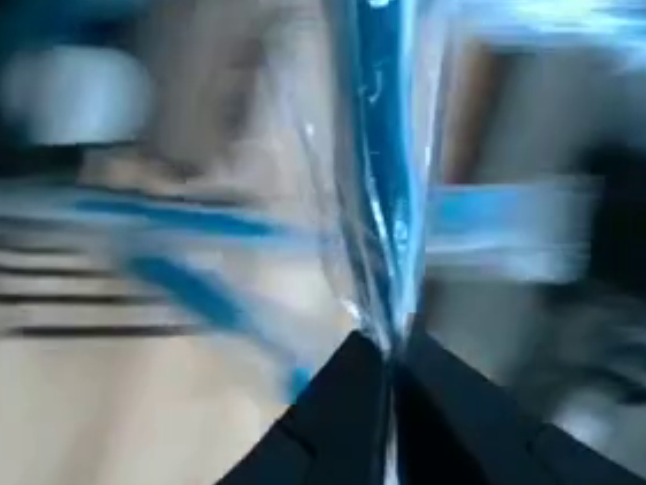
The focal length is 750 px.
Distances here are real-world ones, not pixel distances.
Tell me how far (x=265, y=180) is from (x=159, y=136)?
7.4 centimetres

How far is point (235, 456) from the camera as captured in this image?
45.1 centimetres

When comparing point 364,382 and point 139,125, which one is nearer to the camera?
point 364,382

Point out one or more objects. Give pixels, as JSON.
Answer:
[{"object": "clear-wrapped toothbrush", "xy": [375, 109]}]

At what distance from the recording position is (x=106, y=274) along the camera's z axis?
32.1 centimetres

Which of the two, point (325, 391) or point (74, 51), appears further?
point (74, 51)

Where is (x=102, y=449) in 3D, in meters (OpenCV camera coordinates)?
(-0.109, 0.102, 0.370)

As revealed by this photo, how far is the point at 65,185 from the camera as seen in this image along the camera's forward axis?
28.1 cm

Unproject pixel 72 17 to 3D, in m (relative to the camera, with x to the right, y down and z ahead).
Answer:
(-0.084, -0.076, 0.251)

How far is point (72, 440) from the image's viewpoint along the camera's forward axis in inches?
13.90

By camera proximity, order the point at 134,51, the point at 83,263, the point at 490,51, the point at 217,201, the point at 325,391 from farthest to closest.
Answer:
1. the point at 490,51
2. the point at 217,201
3. the point at 83,263
4. the point at 134,51
5. the point at 325,391

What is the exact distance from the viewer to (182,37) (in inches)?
11.28

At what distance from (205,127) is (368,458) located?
264 millimetres

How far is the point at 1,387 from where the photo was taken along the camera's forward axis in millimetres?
312

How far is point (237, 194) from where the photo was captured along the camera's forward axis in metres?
0.352

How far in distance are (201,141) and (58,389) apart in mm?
128

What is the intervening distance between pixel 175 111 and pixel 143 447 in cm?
18.7

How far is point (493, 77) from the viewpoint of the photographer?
498 millimetres
